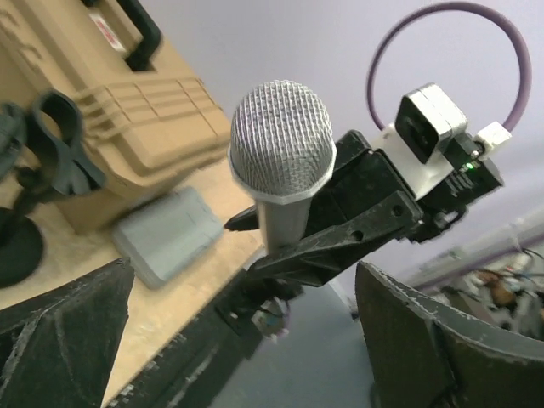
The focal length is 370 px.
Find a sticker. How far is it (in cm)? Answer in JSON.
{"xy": [111, 40], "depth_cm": 50.5}
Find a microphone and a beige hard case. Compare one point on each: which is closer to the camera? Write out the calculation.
Microphone: at (281, 150), depth ≈ 14.9 cm
Beige hard case: at (26, 46), depth ≈ 41.9 cm
Compare the depths: 14.9 < 41.9
Closer to the camera: microphone
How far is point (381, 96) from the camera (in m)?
0.78
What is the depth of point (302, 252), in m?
0.25
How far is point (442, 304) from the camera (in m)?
0.10
